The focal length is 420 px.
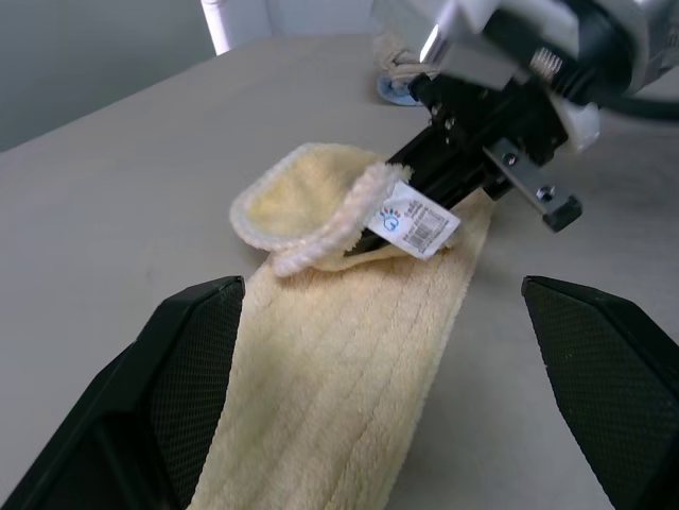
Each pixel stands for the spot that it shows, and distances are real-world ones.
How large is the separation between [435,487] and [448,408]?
0.032 meters

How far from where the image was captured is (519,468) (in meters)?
0.149

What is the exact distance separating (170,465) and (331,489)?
0.103 meters

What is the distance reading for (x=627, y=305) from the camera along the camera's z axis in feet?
0.248

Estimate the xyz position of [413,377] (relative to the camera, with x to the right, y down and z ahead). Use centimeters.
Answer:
(3.2, 5.3, 18.3)

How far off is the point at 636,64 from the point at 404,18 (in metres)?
0.091

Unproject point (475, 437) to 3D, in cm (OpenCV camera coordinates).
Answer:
(5.3, 7.0, 16.1)

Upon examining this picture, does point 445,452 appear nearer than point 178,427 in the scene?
No

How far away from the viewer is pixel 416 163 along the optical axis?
0.657 ft

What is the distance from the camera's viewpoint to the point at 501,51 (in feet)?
0.446

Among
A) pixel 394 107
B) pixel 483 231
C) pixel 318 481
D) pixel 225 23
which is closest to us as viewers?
pixel 318 481

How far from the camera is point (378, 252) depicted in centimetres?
21.4

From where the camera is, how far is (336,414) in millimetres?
171

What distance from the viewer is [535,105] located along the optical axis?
16.6cm

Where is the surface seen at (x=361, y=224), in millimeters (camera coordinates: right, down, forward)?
(10, -15, 194)

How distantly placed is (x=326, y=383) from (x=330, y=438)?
0.024m

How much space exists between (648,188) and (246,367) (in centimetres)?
25.7

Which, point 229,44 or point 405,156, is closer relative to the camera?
point 405,156

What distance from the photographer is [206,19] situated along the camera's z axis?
837 millimetres

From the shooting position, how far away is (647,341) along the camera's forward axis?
0.218ft

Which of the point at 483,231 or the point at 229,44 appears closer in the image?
the point at 483,231

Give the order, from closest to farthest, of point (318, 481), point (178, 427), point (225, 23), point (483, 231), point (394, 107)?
point (178, 427), point (318, 481), point (483, 231), point (394, 107), point (225, 23)

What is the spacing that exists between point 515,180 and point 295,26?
0.816 metres
